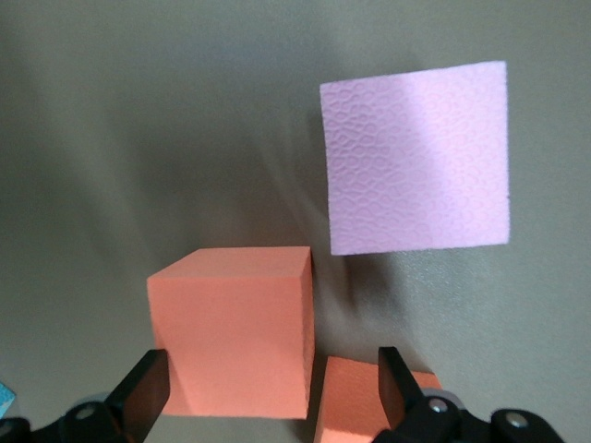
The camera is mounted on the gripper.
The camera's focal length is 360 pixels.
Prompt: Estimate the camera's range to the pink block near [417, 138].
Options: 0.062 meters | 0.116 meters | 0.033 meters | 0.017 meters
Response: 0.116 meters

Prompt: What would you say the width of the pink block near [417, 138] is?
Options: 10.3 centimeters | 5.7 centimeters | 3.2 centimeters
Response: 5.7 centimeters

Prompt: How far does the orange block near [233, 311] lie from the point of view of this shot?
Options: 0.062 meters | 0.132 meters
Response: 0.132 meters

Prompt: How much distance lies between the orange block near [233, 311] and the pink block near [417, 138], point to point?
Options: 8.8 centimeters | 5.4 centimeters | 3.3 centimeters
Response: 8.8 centimeters

